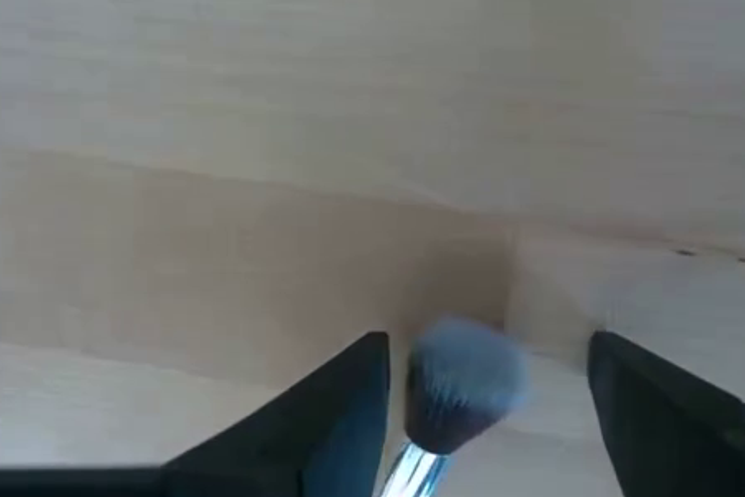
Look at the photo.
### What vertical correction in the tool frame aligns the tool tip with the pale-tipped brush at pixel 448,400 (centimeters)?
0.7 centimeters down

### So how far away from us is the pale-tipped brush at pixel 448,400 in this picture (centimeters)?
~10.7 centimeters

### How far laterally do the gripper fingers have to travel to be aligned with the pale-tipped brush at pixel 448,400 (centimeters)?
1.1 centimeters to the left

